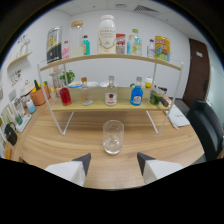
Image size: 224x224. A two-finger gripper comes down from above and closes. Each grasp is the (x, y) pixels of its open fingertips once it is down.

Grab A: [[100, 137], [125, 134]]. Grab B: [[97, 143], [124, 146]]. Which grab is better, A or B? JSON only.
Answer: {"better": "A", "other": "slips"}

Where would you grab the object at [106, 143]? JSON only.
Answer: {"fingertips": [[100, 132], [126, 133]]}

